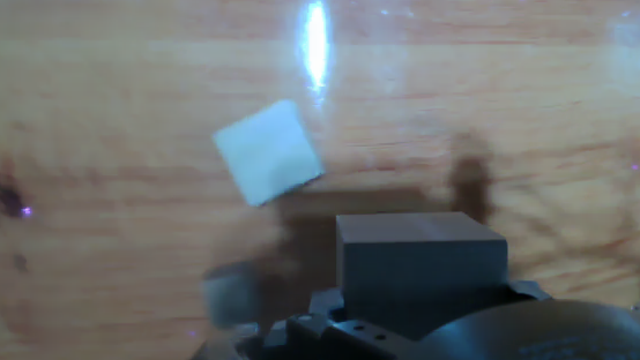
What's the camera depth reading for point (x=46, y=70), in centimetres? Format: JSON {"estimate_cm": 34.6}
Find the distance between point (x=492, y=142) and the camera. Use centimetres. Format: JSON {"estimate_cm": 35.6}
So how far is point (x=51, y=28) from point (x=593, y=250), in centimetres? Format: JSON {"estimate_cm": 39.5}
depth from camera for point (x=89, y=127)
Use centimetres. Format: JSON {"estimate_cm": 35.1}
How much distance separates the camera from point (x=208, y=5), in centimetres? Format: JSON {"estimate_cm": 34.4}
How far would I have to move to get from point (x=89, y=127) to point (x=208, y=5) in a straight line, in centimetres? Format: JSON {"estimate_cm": 11.3}
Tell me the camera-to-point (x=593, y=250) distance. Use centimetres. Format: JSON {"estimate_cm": 36.5}
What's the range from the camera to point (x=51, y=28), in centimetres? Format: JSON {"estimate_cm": 34.3}
